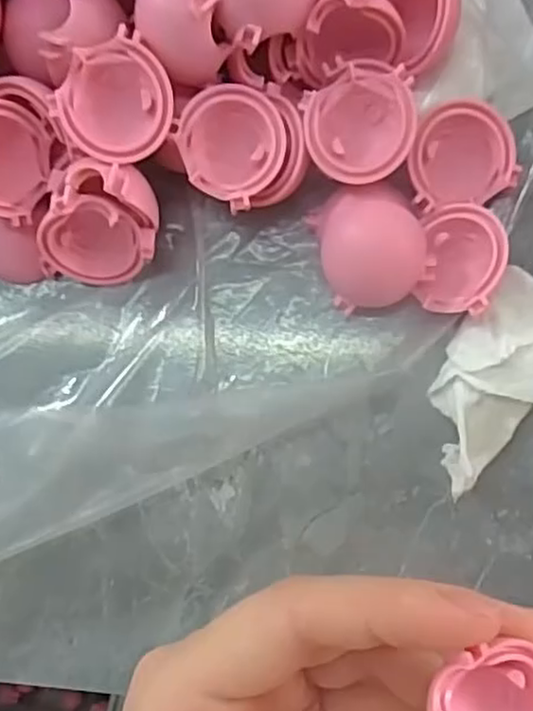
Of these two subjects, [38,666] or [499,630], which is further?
[38,666]

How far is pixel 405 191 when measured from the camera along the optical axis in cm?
19.7

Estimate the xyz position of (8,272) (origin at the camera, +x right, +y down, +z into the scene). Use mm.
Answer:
(-81, -25, 220)

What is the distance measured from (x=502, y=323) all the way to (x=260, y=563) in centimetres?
9.9

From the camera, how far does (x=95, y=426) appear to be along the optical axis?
20.7 cm

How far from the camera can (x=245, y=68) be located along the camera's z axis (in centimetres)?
20.0

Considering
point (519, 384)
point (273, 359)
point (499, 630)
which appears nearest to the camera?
point (499, 630)

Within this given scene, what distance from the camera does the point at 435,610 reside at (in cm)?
12.1

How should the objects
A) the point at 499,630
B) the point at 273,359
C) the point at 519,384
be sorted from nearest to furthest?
the point at 499,630 → the point at 519,384 → the point at 273,359

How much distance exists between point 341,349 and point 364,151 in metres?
0.056

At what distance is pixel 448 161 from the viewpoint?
7.94 inches

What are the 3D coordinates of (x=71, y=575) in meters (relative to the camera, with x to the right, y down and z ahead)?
(-0.061, 0.069, 0.205)

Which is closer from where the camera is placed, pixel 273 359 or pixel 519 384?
pixel 519 384

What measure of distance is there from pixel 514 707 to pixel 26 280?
182 mm

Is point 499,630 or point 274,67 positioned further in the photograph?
point 274,67

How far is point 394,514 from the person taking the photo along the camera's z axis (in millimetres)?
197

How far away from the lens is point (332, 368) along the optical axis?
205 millimetres

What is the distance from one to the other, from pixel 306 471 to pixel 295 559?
2.7cm

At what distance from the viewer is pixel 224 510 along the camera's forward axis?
20.3cm

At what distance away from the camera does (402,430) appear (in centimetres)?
20.0

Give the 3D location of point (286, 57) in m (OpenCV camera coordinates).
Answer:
(0.006, -0.082, 0.203)

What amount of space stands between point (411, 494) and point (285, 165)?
0.330ft
